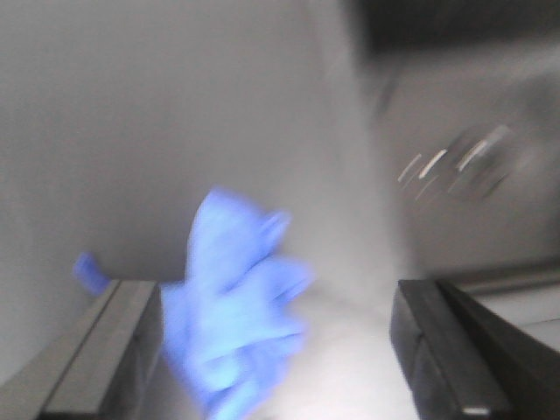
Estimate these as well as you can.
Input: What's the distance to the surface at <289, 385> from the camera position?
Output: Roughly 291 millimeters from the viewpoint.
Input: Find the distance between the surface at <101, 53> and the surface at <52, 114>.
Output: Estimated: 61 millimeters.
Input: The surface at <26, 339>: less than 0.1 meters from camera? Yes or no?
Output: No
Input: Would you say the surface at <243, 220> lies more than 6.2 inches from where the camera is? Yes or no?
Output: Yes
